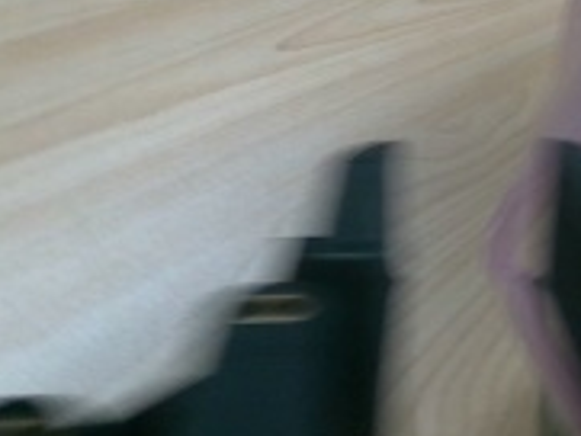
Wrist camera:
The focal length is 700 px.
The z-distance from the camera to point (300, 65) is 26.0 centimetres.
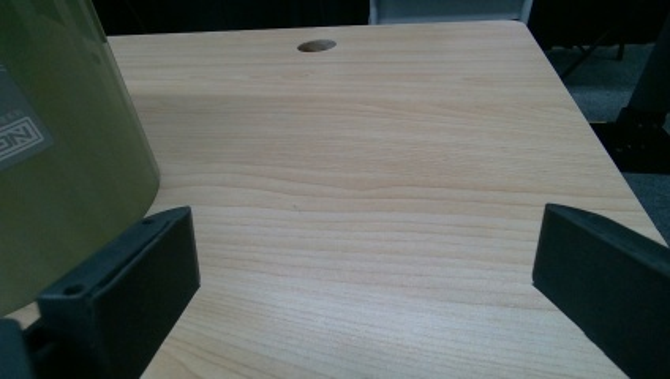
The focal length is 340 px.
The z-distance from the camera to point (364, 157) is 23.5 centimetres.
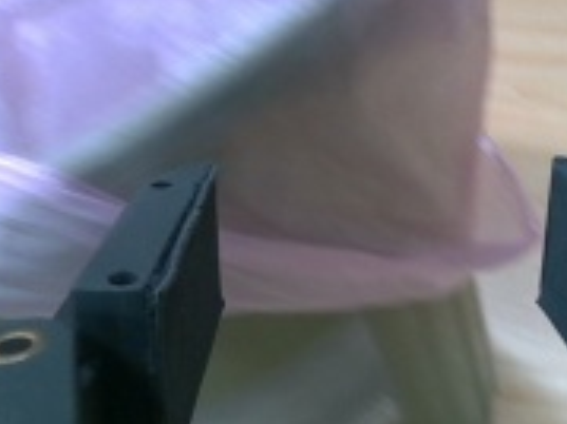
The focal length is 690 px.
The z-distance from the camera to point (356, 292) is 16.0 centimetres.
